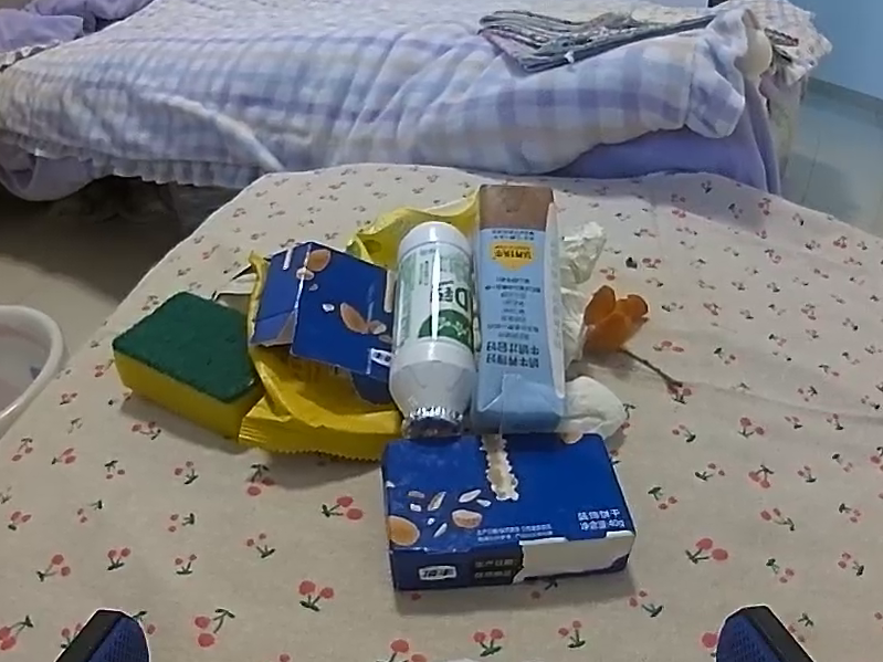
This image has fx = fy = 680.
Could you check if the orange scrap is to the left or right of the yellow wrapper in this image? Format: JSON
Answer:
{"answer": "right"}
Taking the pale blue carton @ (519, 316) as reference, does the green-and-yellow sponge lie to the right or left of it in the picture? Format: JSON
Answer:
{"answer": "left"}
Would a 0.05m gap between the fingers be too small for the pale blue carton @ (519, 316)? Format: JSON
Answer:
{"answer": false}
